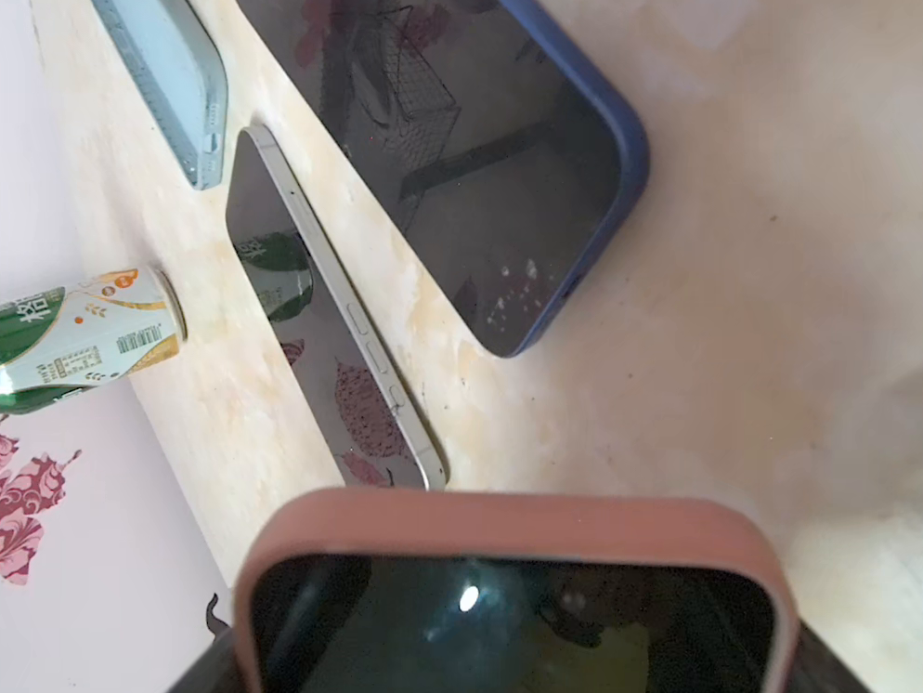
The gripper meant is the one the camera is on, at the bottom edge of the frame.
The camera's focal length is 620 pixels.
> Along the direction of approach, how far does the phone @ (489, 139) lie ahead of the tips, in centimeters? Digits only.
6.8
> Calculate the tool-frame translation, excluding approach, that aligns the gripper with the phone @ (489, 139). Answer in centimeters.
left 0.6, up 5.8
